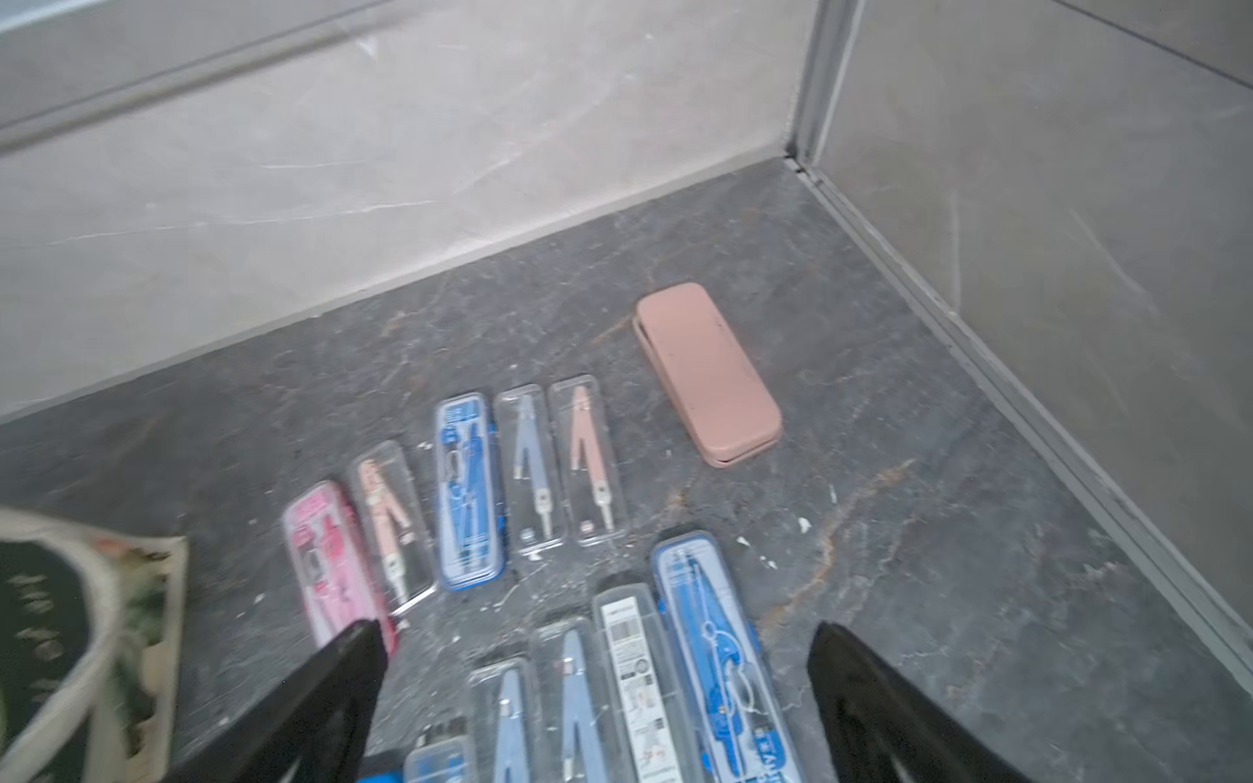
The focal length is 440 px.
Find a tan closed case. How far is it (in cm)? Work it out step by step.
Pixel: (709, 372)
Edges: (660, 290), (753, 455)
Apparent size = sqrt((753 - 660)**2 + (455 - 290)**2) = 189 px
True size ~ 17.4 cm
Depth = focal length * true size / apparent size = 440 * 17.4 / 189 = 40.5 cm
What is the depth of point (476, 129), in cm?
45.5
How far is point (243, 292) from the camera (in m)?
0.50
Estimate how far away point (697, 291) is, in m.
0.43
